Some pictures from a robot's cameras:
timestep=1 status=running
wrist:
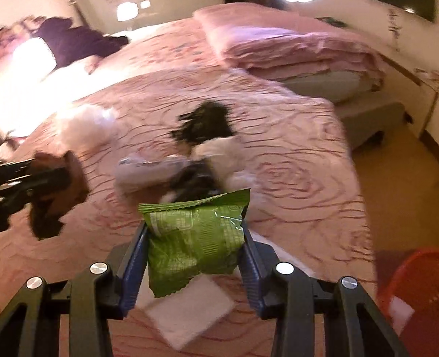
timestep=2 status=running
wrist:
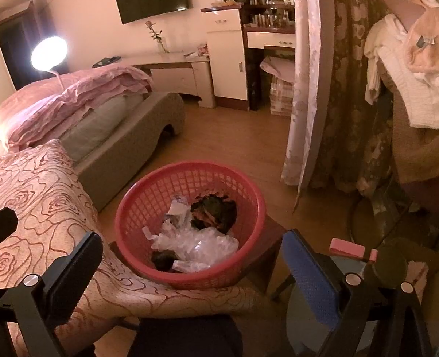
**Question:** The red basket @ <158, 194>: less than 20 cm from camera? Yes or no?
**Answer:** no

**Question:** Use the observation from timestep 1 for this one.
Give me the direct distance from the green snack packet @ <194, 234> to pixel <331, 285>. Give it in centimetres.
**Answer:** ~6.7 cm

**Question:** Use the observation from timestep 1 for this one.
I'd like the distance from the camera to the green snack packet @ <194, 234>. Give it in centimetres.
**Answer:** ~10.5 cm

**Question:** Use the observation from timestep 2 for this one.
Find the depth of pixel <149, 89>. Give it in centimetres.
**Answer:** ~128.8 cm

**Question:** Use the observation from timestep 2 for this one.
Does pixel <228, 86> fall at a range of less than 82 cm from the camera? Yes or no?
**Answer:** no

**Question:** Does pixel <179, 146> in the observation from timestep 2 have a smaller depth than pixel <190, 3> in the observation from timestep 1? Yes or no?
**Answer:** yes

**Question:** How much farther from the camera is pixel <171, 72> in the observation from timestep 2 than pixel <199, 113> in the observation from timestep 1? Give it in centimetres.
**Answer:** 141.9 cm

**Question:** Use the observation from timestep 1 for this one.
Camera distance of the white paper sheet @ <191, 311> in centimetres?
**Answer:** ~15.6 cm

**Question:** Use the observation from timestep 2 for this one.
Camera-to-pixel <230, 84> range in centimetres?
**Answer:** ~156.3 cm

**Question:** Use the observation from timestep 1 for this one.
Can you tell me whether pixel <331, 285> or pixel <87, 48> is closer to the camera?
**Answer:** pixel <331, 285>

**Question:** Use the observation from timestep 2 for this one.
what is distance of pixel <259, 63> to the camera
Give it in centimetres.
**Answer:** ~151.3 cm

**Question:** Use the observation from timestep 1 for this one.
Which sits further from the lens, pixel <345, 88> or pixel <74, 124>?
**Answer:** pixel <345, 88>

